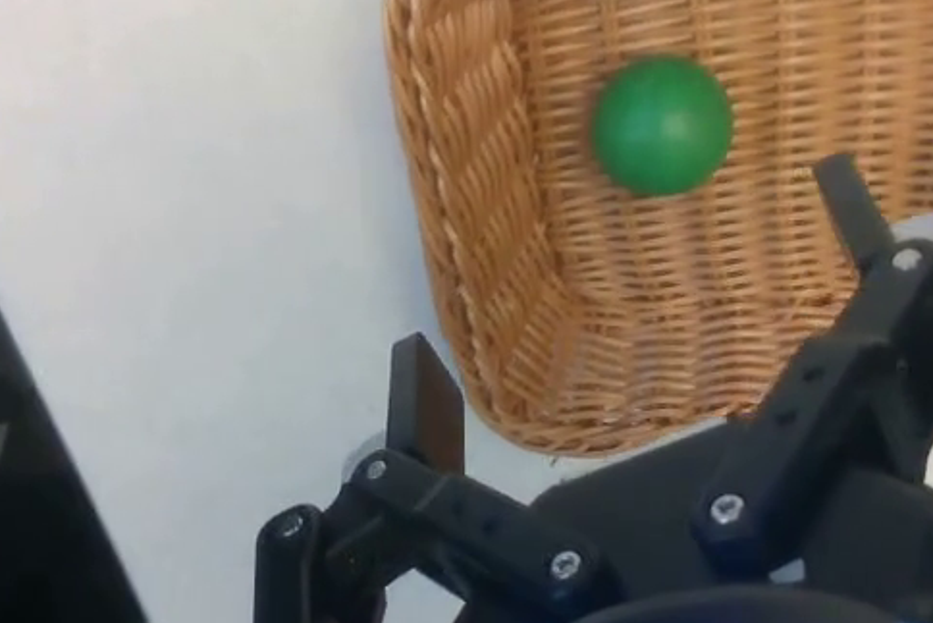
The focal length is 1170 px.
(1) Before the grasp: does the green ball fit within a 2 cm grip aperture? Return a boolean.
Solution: false
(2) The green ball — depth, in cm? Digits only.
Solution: 36.2
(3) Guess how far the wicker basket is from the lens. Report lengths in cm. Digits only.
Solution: 40.8
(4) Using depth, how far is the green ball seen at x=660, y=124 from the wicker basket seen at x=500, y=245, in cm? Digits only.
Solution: 7.3
